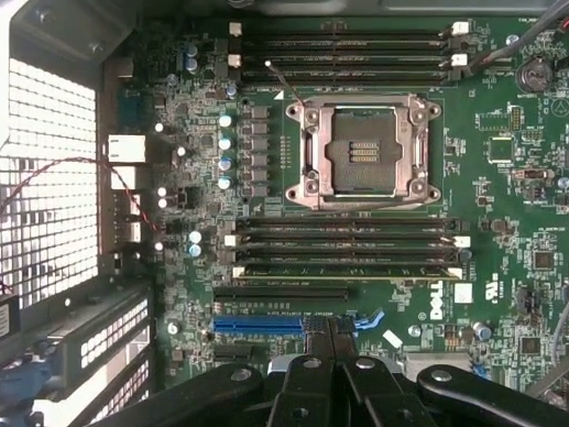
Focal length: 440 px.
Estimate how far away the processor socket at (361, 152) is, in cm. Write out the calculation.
Physical size ≈ 8.4 cm
Endpoints: (301, 152), (427, 152)
Size in pixels = 427 - 301 = 126 px
Depth = focal length * physical size / size in pixels = 440 * 8.4 / 126 = 29.3 cm
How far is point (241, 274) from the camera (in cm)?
27.9
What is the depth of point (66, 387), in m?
0.193
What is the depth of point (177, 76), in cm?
29.7
